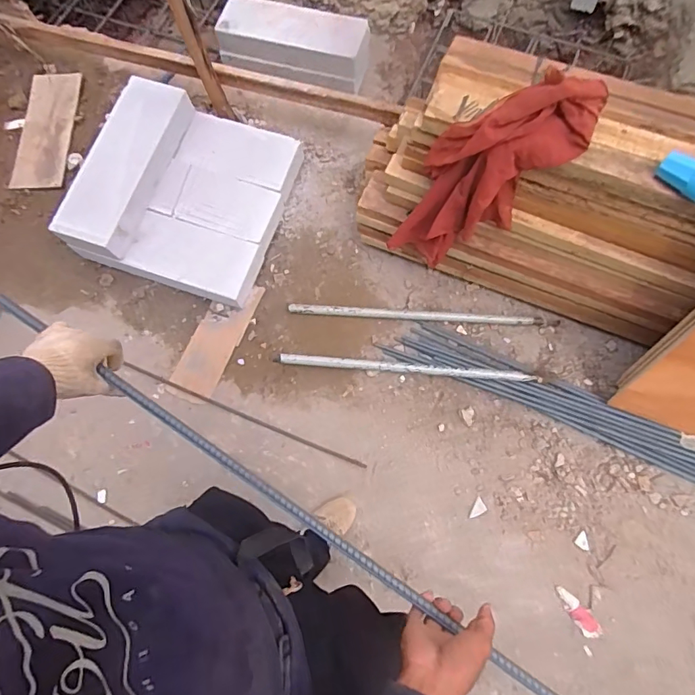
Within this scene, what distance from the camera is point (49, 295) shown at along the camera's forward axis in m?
1.672

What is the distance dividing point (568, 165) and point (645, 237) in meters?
0.284

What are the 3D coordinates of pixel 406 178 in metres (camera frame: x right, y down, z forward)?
(0.164, -0.469, 1.290)

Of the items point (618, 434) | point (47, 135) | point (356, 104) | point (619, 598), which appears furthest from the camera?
point (47, 135)

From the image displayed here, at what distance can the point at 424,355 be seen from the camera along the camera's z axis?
151.9 cm

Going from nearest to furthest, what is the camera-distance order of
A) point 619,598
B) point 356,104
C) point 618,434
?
1. point 619,598
2. point 618,434
3. point 356,104

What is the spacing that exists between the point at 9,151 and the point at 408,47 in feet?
6.292

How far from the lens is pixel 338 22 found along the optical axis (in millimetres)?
1962

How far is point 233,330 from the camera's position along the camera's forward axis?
1582 millimetres

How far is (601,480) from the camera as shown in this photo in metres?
1.372

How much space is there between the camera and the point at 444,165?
1.143 meters

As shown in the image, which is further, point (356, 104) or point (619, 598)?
point (356, 104)

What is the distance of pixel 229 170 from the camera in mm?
1639

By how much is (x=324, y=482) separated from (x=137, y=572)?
1.108 meters

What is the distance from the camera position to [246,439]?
1.422m

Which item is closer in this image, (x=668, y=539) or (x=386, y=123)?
(x=668, y=539)

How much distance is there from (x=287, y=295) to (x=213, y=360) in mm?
332

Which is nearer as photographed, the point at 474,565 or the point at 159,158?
the point at 474,565

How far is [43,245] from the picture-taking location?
1.775 metres

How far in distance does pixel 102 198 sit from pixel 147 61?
612mm

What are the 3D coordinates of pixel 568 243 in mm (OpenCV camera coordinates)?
(591, -277, 1243)

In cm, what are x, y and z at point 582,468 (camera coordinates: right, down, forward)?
(69.7, 36.1, 138.0)

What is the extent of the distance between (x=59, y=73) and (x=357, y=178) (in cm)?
148.6
